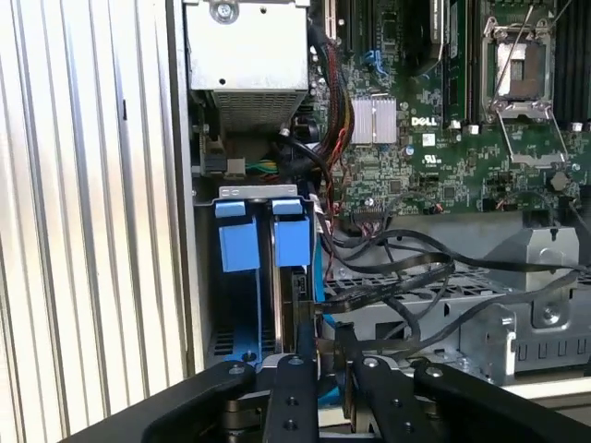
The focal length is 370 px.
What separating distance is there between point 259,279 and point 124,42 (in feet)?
0.835

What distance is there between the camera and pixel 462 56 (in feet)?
1.084

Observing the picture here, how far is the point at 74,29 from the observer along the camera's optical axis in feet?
1.042

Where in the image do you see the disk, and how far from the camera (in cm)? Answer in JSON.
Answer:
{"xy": [300, 295], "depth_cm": 21.9}

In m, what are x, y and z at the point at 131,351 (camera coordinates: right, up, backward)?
(-0.156, -0.119, -0.346)

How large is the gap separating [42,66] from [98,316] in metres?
0.227

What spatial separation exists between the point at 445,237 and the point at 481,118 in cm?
12.5

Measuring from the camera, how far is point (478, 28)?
35.2 centimetres

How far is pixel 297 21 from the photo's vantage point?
0.630ft

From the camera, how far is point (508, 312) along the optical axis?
0.238 metres

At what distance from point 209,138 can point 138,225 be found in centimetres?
15.7

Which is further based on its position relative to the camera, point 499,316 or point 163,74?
point 163,74

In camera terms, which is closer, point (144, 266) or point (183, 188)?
point (183, 188)

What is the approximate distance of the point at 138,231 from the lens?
0.340 metres

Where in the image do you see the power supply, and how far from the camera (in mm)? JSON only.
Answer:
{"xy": [247, 55], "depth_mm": 190}

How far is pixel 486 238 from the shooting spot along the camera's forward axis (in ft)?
1.292

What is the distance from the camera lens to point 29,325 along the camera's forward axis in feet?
1.075

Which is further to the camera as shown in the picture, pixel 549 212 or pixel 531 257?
pixel 549 212

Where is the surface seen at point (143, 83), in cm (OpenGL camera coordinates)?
(-13.9, 13.1, -33.3)
